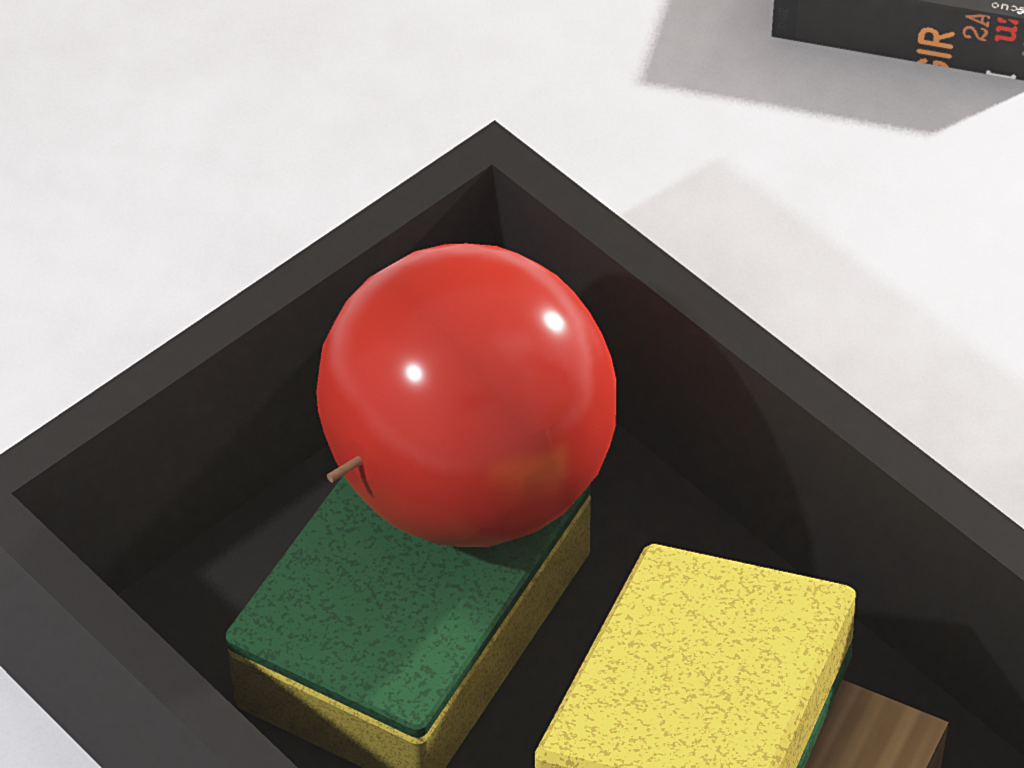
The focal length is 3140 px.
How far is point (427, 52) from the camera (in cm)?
104.9
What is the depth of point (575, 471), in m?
0.83
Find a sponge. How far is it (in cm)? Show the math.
Position in the image: (394, 631)
Endpoints: (307, 523), (514, 662)
Apparent size = √((514 − 307)² + (662 − 523)²) = 249 px
True size ≈ 7.0 cm
Distance from the camera = focal length × true size / apparent size = 3140 × 7.0 / 249 = 88.3 cm
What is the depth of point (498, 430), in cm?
81.4
